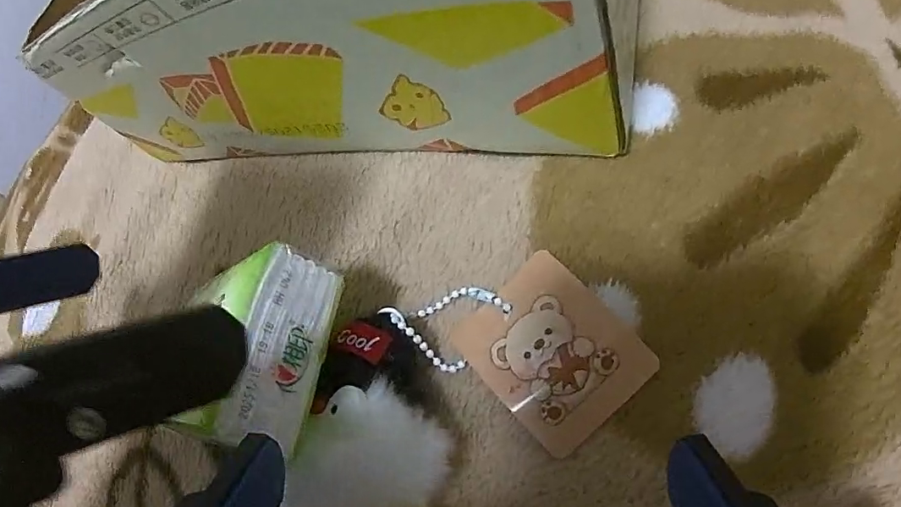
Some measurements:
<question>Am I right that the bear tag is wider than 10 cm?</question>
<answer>no</answer>
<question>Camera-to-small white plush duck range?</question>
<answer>15.1 cm or so.</answer>
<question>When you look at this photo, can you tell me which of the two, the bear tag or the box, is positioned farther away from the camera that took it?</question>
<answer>That would be the bear tag.</answer>
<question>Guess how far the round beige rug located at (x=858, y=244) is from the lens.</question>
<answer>I'd say 12.8 cm.</answer>
